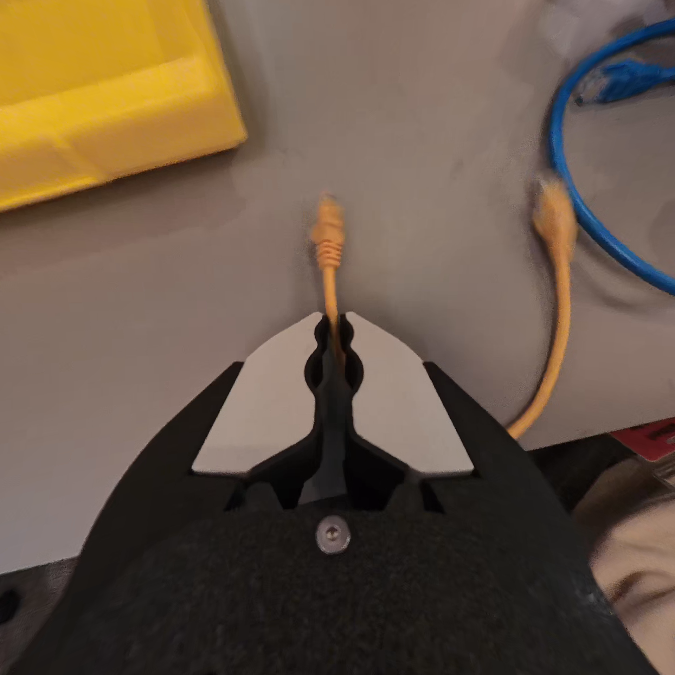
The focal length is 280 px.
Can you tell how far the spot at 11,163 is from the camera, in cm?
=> Approximately 10.5 centimeters
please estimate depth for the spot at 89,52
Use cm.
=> Approximately 15.2 centimeters
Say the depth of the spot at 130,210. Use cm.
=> Approximately 15.2 centimeters
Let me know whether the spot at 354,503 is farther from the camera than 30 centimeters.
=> No
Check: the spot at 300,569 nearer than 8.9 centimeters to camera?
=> Yes
